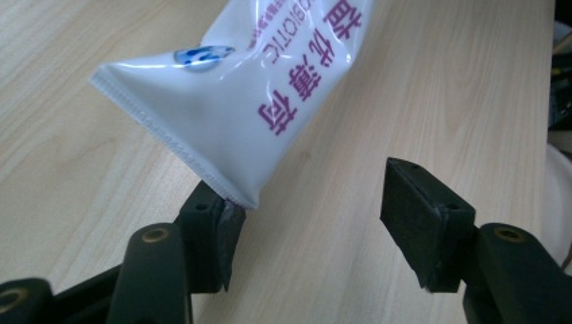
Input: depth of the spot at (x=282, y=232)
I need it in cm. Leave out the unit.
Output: 14.3
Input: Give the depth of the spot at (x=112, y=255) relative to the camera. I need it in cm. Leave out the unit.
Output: 12.5
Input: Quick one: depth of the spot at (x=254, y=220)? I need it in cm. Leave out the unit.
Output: 14.2
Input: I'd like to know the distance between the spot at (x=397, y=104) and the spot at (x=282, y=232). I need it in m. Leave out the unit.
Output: 0.108
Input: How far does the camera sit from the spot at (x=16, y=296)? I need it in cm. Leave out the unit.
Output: 5.3
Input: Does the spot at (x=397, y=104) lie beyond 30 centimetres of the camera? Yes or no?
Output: no
